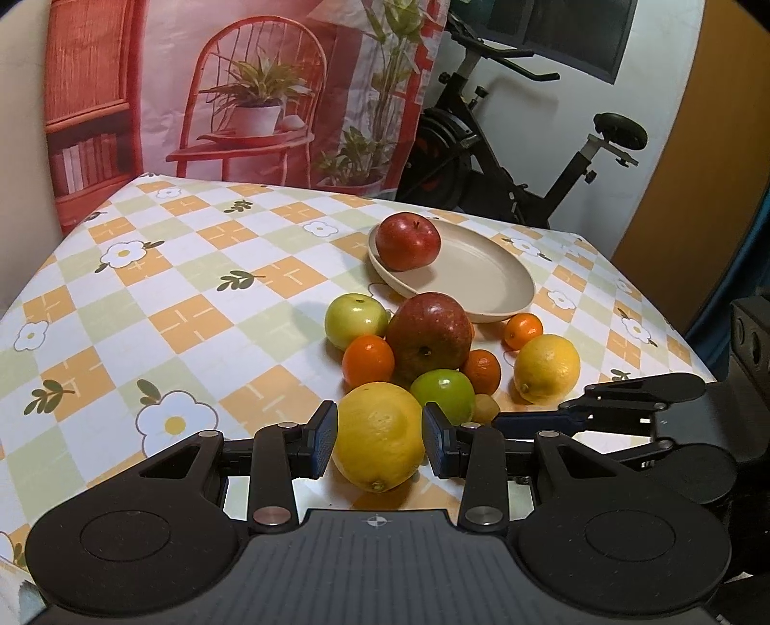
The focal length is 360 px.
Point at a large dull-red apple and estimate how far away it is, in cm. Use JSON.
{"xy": [407, 239], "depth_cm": 34.9}
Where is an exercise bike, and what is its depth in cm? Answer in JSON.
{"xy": [439, 176], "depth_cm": 140.6}
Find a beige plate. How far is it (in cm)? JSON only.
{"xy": [471, 269], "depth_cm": 42.7}
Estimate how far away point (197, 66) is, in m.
0.567
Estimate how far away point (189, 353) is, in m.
0.249
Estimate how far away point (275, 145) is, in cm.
88.9
